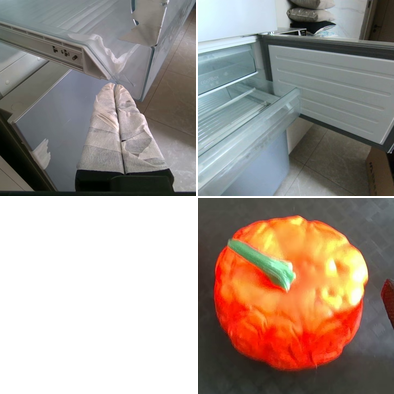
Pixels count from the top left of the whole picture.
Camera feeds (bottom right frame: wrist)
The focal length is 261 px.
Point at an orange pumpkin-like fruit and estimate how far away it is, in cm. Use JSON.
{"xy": [289, 293], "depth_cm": 10.8}
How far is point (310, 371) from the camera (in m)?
0.154
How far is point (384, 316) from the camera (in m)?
0.162
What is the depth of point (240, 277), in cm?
11.2
